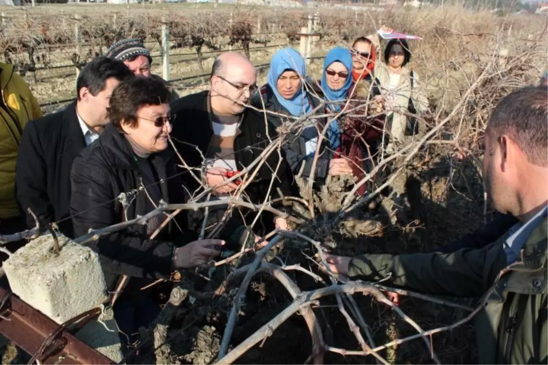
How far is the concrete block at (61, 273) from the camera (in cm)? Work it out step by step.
Edge pixels: (13, 293), (97, 254)
Physical size ≈ 22.8 cm
Apparent size = √((97 - 13)² + (293 - 254)²) = 93 px
Focal length ≈ 440 px
Depth = focal length × physical size / apparent size = 440 × 22.8 / 93 = 107.9 cm
